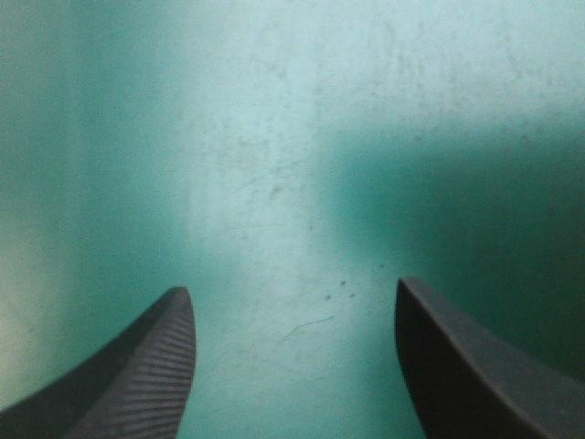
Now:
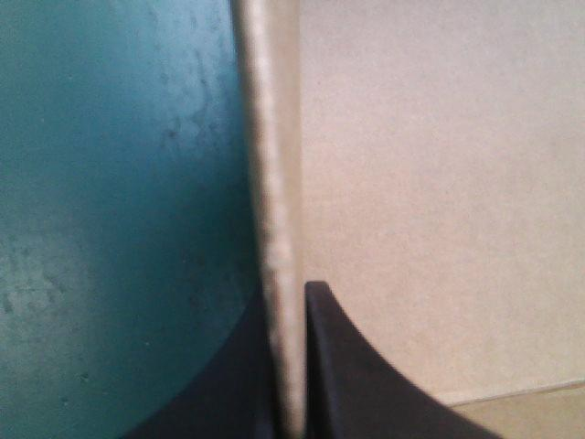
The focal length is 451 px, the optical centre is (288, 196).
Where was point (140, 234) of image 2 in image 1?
[388, 197]
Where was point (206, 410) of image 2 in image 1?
on the gripper
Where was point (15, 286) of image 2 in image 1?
[320, 214]
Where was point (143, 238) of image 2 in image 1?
[389, 199]
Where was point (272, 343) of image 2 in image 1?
on the gripper
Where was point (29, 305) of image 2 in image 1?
[325, 227]
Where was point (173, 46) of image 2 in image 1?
[421, 97]
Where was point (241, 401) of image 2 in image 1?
on the gripper
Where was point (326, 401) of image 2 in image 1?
on the gripper
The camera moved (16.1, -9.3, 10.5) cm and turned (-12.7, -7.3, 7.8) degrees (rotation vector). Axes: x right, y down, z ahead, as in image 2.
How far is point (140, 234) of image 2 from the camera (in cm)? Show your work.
Same point in image 1: (388, 197)
Lens distortion: small
With the camera's turn undone = (388, 197) rotated by (12.7, 7.3, -7.8) degrees = (446, 75)
Disparity in x = 446 - 140 = 306 px
Pixels from centre = 446 - 288 = 158 px
Depth = (focal length * move right - pixels from centre * move ahead) / disparity = (451 * 16.1 - 158 * 10.5) / 306 = (7261.1 - 1659) / 306 = 5602.1 / 306 = 18.3 cm
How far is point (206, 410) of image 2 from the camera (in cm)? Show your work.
Same point in image 1: it moves with the camera, so can't triangulate
Depth: about 6.5 cm
